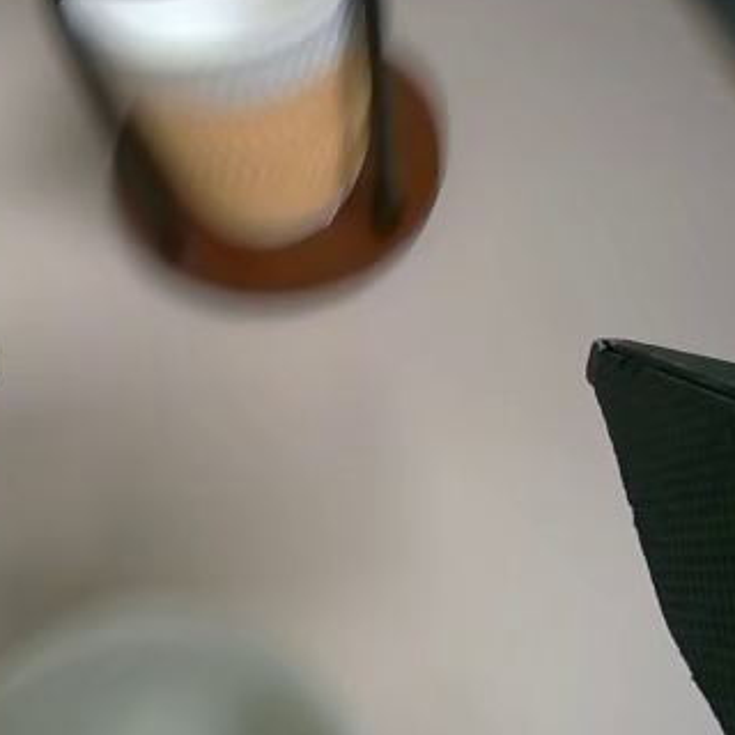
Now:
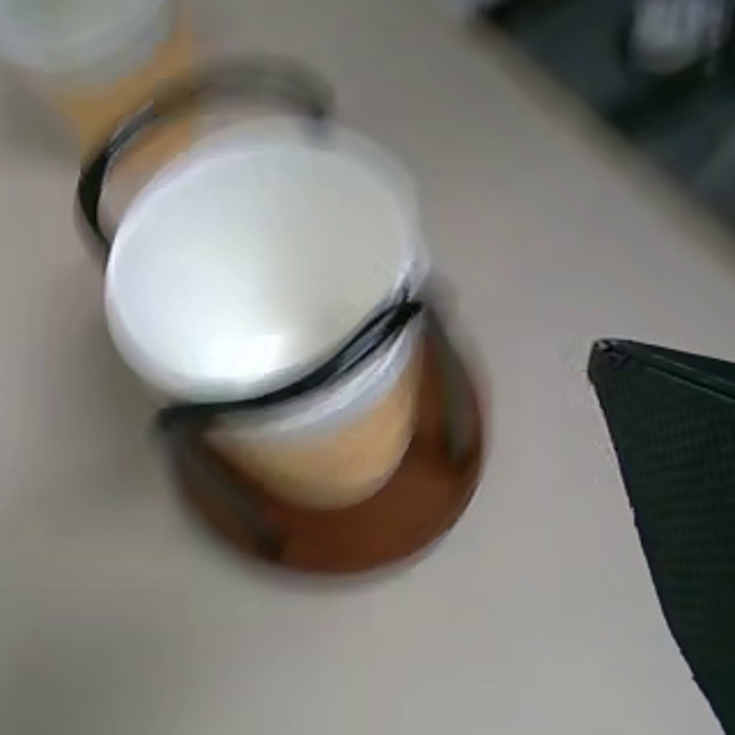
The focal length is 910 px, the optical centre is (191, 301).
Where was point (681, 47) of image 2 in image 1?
out of view
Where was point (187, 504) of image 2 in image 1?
[114, 189]
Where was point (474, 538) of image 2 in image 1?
[382, 292]
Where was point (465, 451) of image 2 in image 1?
[401, 203]
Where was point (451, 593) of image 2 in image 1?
[339, 335]
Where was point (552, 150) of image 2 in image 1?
out of view
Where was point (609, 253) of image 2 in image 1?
[634, 65]
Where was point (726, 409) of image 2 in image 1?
on the gripper
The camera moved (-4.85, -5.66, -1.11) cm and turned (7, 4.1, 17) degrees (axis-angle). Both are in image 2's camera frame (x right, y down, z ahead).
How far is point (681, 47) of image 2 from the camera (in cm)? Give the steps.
Same point in image 1: out of view, so can't triangulate
Depth ~ 115.1 cm
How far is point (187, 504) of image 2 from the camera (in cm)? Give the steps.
Same point in image 1: (114, 189)
Lens distortion: small
Without the rotation = (114, 189) rotated by (-7, -4.1, -17) degrees = (36, 336)
Disparity in y = 336 - 504 = -168 px
Pixels from centre = 336 - 301 = 35 px
Depth = (focal length * move down - pixels from centre * move ahead) / disparity = (910 * (-5.66) - 35 * (-1.11)) / (-168) = (-5150.6 - (-38.85)) / (-168) = -5111.75 / (-168) = 30.4 cm
